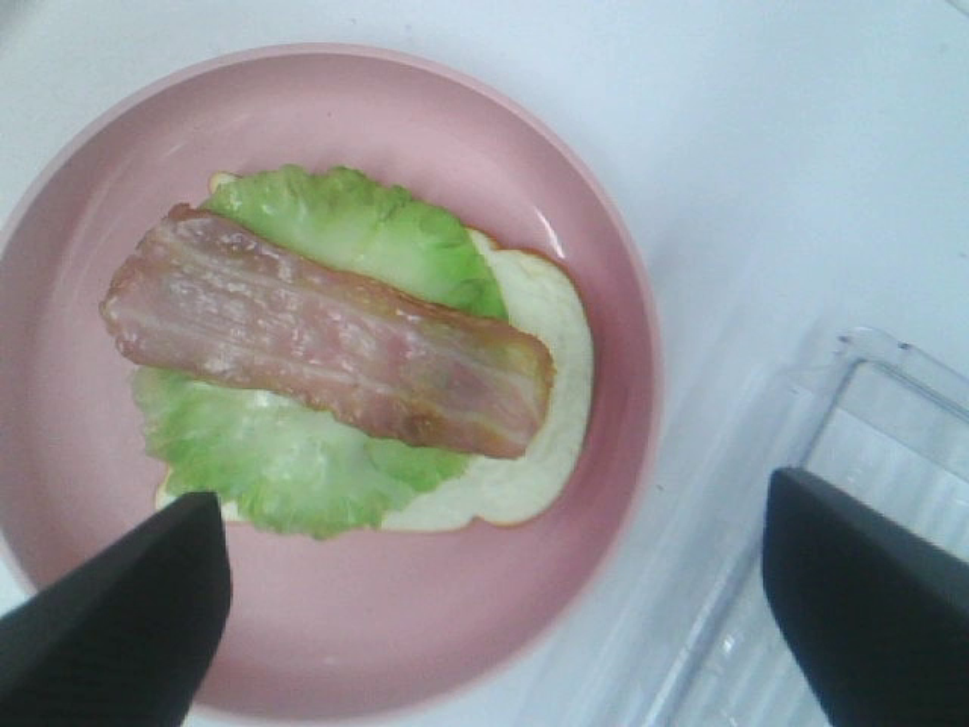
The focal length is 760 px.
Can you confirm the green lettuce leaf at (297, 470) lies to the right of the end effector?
No
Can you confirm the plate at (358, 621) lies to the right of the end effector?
No
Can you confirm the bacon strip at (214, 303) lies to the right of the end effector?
No
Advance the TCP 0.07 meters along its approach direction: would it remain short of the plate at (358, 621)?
Yes
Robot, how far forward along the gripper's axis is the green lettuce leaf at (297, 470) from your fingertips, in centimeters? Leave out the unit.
10.3
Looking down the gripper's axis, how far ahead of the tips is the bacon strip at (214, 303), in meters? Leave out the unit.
0.117
